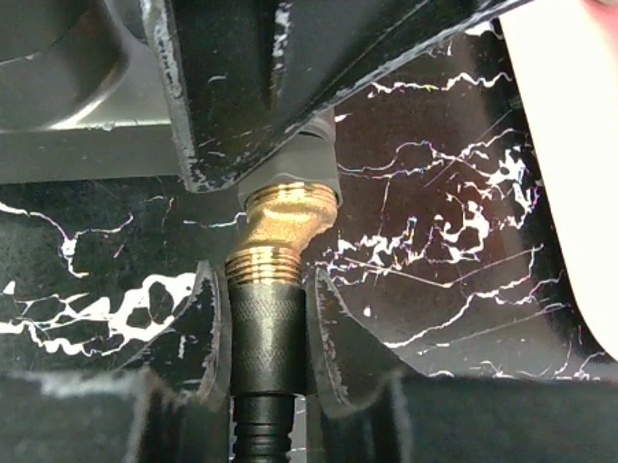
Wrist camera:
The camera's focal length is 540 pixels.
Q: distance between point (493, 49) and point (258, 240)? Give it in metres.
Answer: roughly 0.291 metres
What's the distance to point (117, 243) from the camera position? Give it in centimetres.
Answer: roughly 21.6 centimetres
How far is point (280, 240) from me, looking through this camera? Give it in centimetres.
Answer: roughly 13.3 centimetres
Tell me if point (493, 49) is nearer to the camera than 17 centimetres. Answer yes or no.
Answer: no
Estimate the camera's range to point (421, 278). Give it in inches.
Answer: roughly 12.0 inches
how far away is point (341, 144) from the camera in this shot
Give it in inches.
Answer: roughly 11.1 inches
